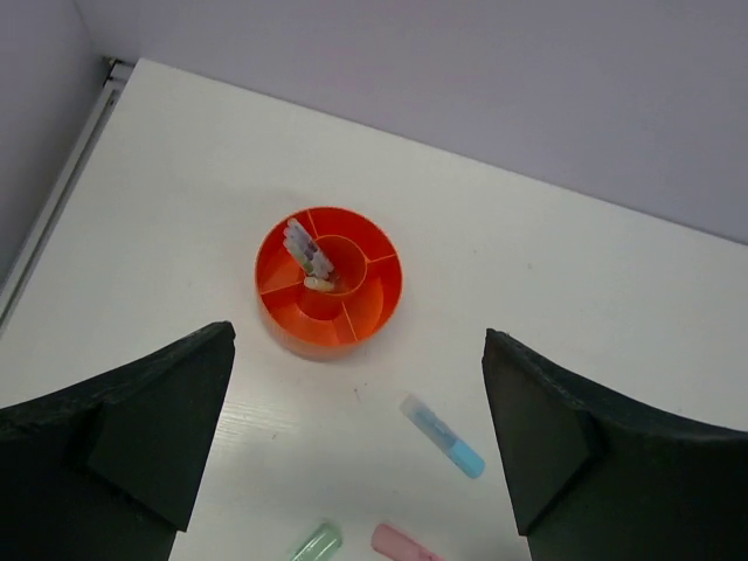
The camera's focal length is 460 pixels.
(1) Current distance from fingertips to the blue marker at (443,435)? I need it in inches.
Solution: 16.1
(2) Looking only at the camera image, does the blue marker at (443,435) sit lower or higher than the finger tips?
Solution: lower
